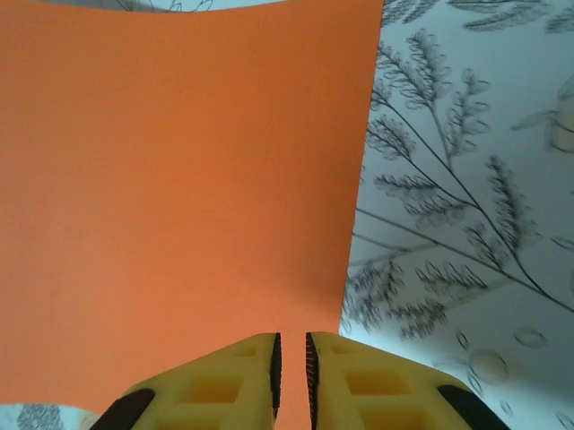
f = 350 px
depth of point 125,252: 16 centimetres
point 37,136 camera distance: 17 centimetres
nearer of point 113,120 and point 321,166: point 321,166
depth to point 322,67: 11 centimetres
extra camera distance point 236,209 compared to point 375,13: 3 centimetres
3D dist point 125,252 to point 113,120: 6 centimetres
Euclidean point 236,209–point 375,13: 8 centimetres
